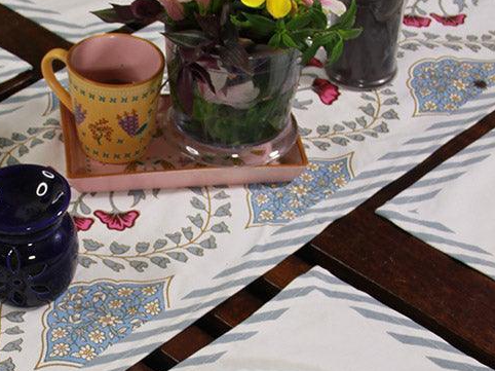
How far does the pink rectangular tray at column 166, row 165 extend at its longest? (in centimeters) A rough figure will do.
approximately 20 cm
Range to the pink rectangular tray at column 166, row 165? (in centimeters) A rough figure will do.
approximately 152 cm
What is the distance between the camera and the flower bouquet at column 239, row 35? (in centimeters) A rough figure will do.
approximately 143 cm
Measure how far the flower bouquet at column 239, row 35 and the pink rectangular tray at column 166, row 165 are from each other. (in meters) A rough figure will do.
approximately 0.15 m
